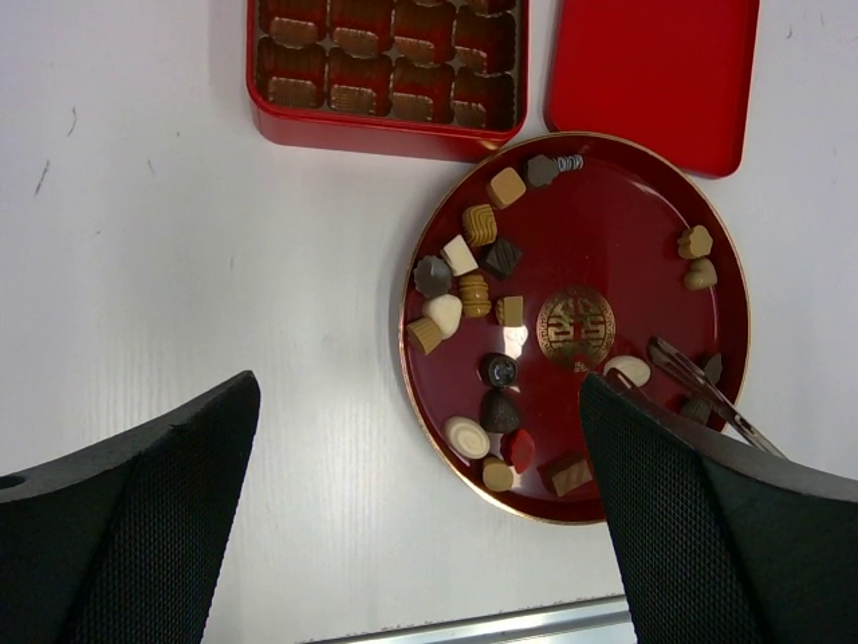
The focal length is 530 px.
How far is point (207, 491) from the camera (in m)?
0.11
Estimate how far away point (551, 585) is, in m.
0.42
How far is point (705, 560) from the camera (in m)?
0.09
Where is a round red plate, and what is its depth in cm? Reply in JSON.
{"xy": [599, 271], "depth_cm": 43.3}
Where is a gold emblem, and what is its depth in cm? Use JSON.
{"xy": [577, 328], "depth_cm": 42.6}
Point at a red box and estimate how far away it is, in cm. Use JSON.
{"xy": [480, 114], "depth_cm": 40.1}
